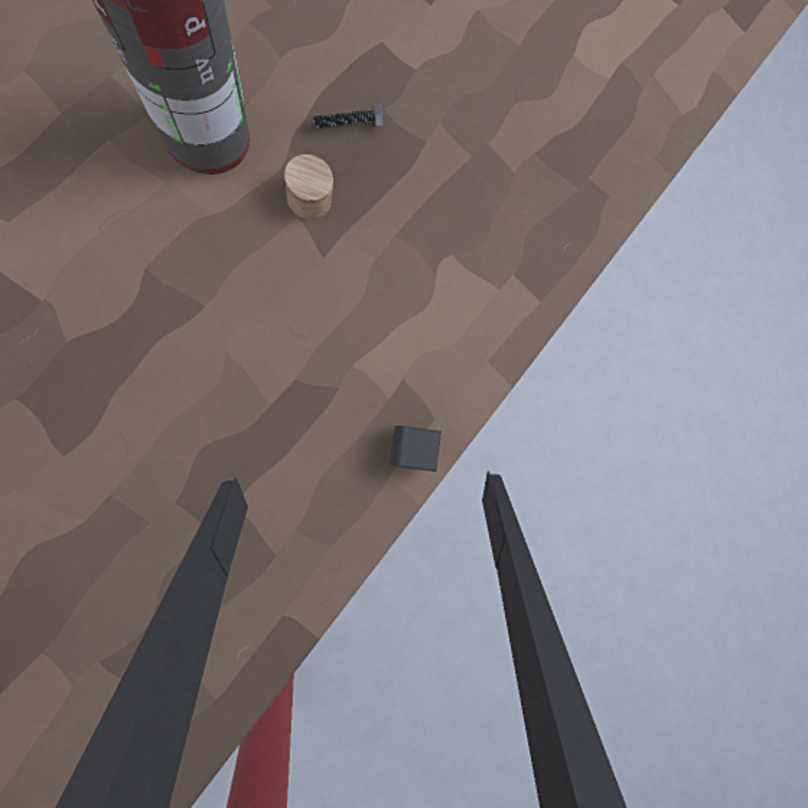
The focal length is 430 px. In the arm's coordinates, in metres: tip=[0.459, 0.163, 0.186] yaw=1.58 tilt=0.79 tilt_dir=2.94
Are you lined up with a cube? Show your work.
Cube: pixel (416, 448)
Where the gripper would land if lowered vertically: (332, 457)
Gap right in the picture ≈ 0.051 m
Gap up in the picture ≈ 0.006 m
Picture right, in the arm's axes = (cos(yaw), sin(yaw)) = (cos(1.58), sin(1.58)) = (-0.009, 1.000)
Picture up, in the arm's axes = (-sin(yaw), cos(yaw)) = (-1.000, -0.009)
Move = gap right · picture right + gap up · picture up = 0.051 · (-0.009, 1.000) + 0.006 · (-1.000, -0.009) = (-0.006, 0.051) m
New position = tip + move = (0.459, 0.163) + (-0.006, 0.051) = (0.453, 0.214) m
Distance to move = √((-0.006)² + 0.051²) = 0.051 m
Lined up (within 0.02 m)? 0.051 ≥ 0.02, so no
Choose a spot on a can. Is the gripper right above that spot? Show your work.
Can: pixel (183, 77)
Where the gripper would land if lowered vertically: (332, 457)
Gap right in the picture ≈ -0.069 m
Gap up in the picture ≈ 0.184 m
Picture right, in the arm's axes = (cos(yaw), sin(yaw)) = (cos(1.58), sin(1.58)) = (-0.009, 1.000)
Picture up, in the arm's axes = (-sin(yaw), cos(yaw)) = (-1.000, -0.009)
Move = gap right · picture right + gap up · picture up = -0.069 · (-0.009, 1.000) + 0.184 · (-1.000, -0.009) = (-0.183, -0.071) m
New position = tip + move = (0.459, 0.163) + (-0.183, -0.071) = (0.276, 0.092) m
Distance to move = √((-0.183)² + (-0.071)²) = 0.196 m
Lined up (within 0.02 m)? 0.196 ≥ 0.02, so no
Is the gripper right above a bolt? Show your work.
Bolt: pixel (349, 119)
Where the gripper would land if lowered vertically: (332, 457)
Gap right in the picture ≈ 0.015 m
Gap up in the picture ≈ 0.228 m
Picture right, in the arm's axes = (cos(yaw), sin(yaw)) = (cos(1.58), sin(1.58)) = (-0.009, 1.000)
Picture up, in the arm's axes = (-sin(yaw), cos(yaw)) = (-1.000, -0.009)
Move = gap right · picture right + gap up · picture up = 0.015 · (-0.009, 1.000) + 0.228 · (-1.000, -0.009) = (-0.228, 0.013) m
New position = tip + move = (0.459, 0.163) + (-0.228, 0.013) = (0.231, 0.176) m
Distance to move = √((-0.228)² + 0.013²) = 0.228 m
Lined up (within 0.02 m)? 0.228 ≥ 0.02, so no
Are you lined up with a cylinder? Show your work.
Cylinder: pixel (309, 186)
Where the gripper would land if lowered vertically: (332, 457)
Gap right in the picture ≈ -0.012 m
Gap up in the picture ≈ 0.169 m
Picture right, in the arm's axes = (cos(yaw), sin(yaw)) = (cos(1.58), sin(1.58)) = (-0.009, 1.000)
Picture up, in the arm's axes = (-sin(yaw), cos(yaw)) = (-1.000, -0.009)
Move = gap right · picture right + gap up · picture up = -0.012 · (-0.009, 1.000) + 0.169 · (-1.000, -0.009) = (-0.169, -0.014) m
New position = tip + move = (0.459, 0.163) + (-0.169, -0.014) = (0.290, 0.149) m
Distance to move = √((-0.169)² + (-0.014)²) = 0.170 m
Lined up (within 0.02 m)? 0.170 ≥ 0.02, so no
